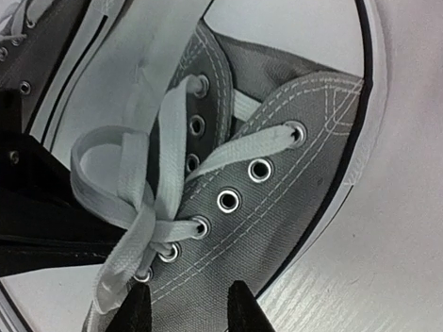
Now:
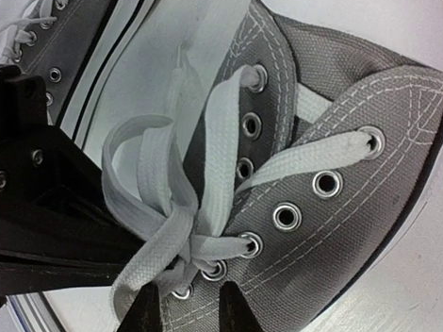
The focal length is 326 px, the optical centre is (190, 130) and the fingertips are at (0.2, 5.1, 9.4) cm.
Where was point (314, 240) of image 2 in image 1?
[253, 219]
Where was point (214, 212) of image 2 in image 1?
[168, 199]
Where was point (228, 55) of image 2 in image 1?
[178, 67]
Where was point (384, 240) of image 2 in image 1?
[315, 217]
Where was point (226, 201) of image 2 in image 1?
[178, 189]
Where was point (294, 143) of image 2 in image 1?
[232, 138]
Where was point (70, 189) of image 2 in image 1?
[41, 188]
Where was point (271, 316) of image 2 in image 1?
[223, 289]
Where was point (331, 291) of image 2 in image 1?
[273, 264]
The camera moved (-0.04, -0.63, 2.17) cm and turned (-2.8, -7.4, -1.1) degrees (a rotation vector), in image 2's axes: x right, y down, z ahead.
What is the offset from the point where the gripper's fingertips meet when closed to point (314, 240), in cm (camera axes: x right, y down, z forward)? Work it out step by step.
Match in image 1: (253, 219)
Lens distortion: too large to triangulate
Estimated depth ≈ 8.7 cm
Right of the camera ≈ 3.6 cm
Down from the camera ≈ 3.2 cm
From the fingertips = (right, down, depth) − fingertips = (3.6, 3.2, 8.7) − (0.2, 5.1, 9.4) = (3.4, -1.9, -0.7) cm
Would the fingertips close on that exact spot? no
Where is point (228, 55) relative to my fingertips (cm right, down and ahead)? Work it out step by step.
Match in image 1: (178, 67)
Lens distortion: small
Without the rotation = (178, 67) rotated by (2.8, 7.4, 1.1) degrees = (222, 50)
Parallax in x = 222 − 228 = -6 px, too small to triangulate
Estimated depth ≈ 11.4 cm
Right of the camera = (x − centre x) × depth / focal length = (228 − 190) × 11.4 / 326 = 1.3 cm
Down from the camera = (y − centre y) × depth / focal length = (55 − 130) × 11.4 / 326 = -2.6 cm
From the fingertips = (right, down, depth) − fingertips = (1.3, -2.6, 11.4) − (0.2, 5.1, 9.4) = (1.1, -7.7, 2.0) cm
Would the fingertips close on that exact spot? no
